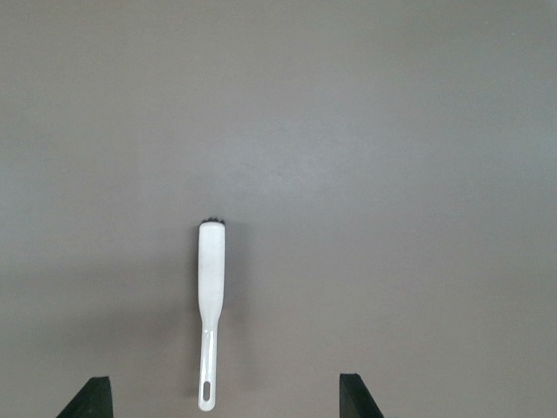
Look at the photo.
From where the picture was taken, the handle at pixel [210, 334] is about 59.0 centimetres away.
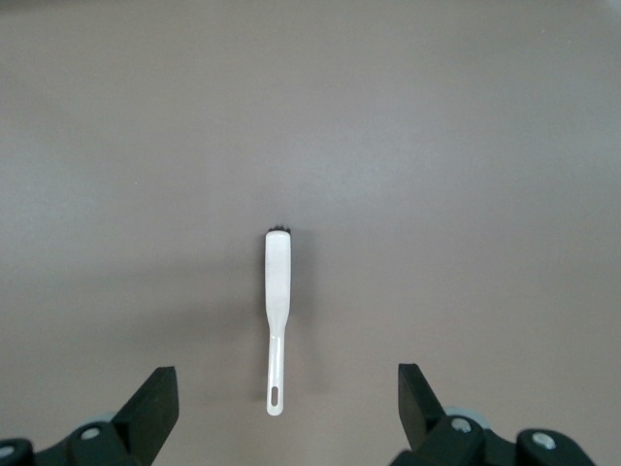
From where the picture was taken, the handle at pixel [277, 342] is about 58.7 centimetres away.
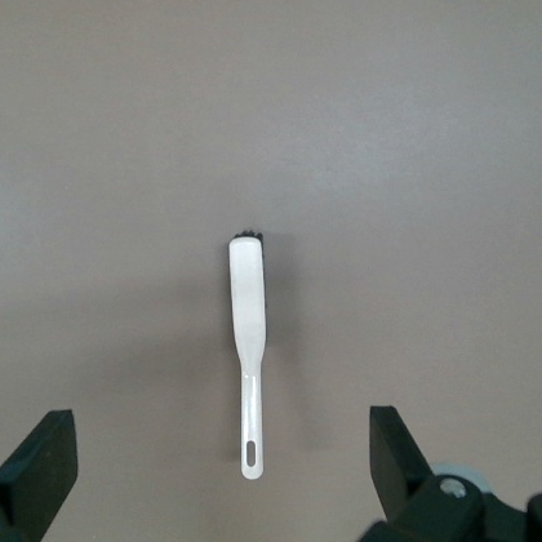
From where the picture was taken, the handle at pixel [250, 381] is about 59.6 centimetres away.
